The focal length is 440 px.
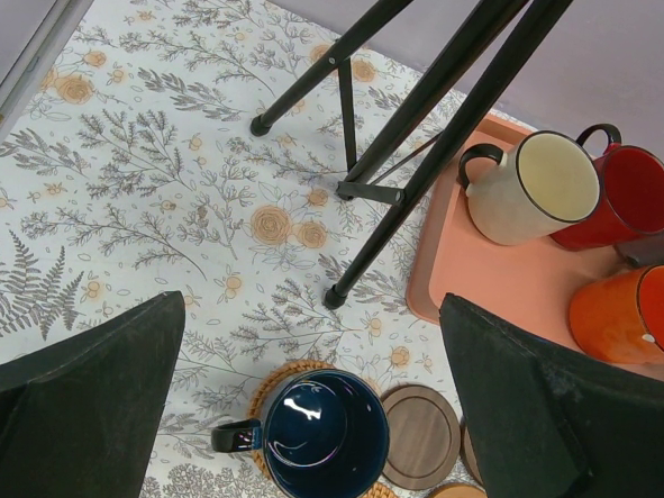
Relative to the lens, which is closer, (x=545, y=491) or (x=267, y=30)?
(x=545, y=491)

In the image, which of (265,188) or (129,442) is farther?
(265,188)

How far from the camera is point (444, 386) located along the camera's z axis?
42.5 centimetres

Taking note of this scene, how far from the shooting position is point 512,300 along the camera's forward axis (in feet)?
1.482

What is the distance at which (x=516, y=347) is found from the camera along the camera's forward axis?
0.098 metres

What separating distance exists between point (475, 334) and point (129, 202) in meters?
0.354

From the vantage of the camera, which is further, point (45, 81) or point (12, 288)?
point (45, 81)

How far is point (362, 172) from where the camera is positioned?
37.9 centimetres

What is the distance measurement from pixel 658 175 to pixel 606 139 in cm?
10.2

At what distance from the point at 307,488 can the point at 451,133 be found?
256 mm

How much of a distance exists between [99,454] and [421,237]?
0.398 m

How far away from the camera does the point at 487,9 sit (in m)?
0.217

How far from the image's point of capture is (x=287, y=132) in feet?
1.473

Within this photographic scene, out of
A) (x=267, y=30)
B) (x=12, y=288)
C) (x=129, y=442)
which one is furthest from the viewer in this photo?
(x=267, y=30)

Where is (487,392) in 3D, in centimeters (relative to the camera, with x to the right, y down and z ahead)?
(3.9, 3.6, 11.2)

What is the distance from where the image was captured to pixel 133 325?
0.109 meters

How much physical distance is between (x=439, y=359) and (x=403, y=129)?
0.232 m

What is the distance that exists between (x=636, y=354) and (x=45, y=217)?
1.760 ft

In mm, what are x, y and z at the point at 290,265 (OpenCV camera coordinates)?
(-39, 16, 415)

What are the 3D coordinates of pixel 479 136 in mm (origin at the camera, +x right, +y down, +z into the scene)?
(162, -124, 490)

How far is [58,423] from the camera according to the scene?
0.249 feet

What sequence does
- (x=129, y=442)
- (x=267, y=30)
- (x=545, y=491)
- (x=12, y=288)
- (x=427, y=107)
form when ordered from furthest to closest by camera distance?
(x=267, y=30) > (x=12, y=288) > (x=427, y=107) > (x=129, y=442) > (x=545, y=491)

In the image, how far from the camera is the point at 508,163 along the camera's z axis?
1.290ft
